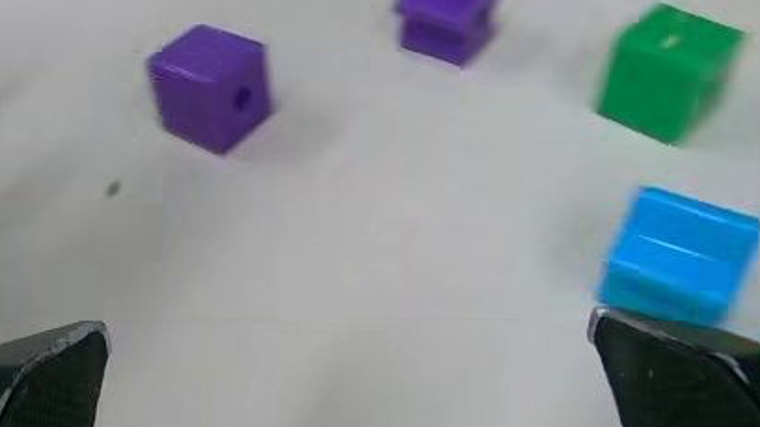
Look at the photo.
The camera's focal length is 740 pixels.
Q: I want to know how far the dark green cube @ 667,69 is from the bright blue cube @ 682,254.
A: ~0.076 meters
